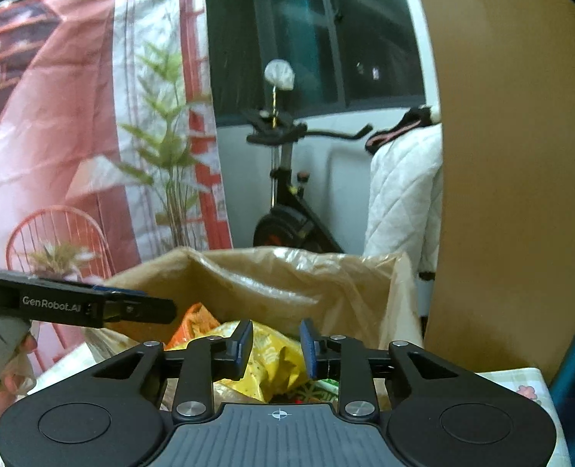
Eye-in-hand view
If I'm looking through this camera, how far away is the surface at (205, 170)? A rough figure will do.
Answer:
The distance between the lens and the surface at (205, 170) is 1120 mm.
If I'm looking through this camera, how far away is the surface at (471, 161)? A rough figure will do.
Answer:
The distance between the lens and the surface at (471, 161) is 393 mm.
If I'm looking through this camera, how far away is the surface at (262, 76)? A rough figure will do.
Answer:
The distance between the lens and the surface at (262, 76) is 1718 mm.
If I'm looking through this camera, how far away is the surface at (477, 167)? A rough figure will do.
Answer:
The distance between the lens and the surface at (477, 167) is 388 mm.
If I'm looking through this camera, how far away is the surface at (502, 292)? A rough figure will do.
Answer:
The distance between the lens and the surface at (502, 292) is 391 mm.
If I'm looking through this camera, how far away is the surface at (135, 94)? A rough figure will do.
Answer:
The distance between the lens and the surface at (135, 94) is 859 mm.
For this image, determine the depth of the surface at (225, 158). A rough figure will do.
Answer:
The surface at (225, 158) has a depth from the camera of 1599 mm.
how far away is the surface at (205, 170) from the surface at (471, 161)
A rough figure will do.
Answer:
The distance of the surface at (471, 161) from the surface at (205, 170) is about 973 mm.
